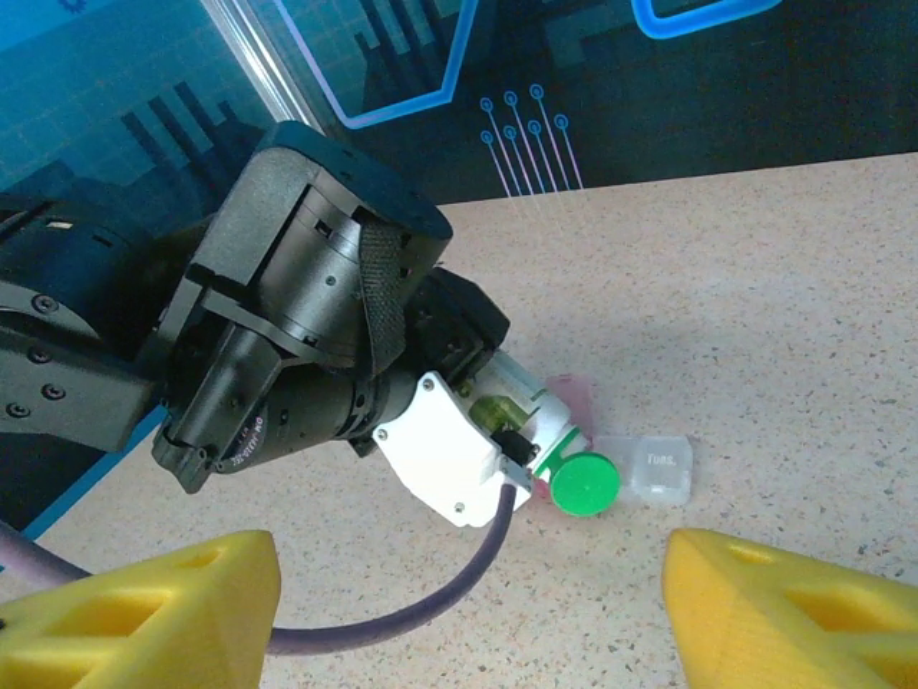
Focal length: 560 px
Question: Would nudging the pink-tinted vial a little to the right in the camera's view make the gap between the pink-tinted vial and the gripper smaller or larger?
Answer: larger

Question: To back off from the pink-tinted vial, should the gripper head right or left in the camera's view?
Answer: left

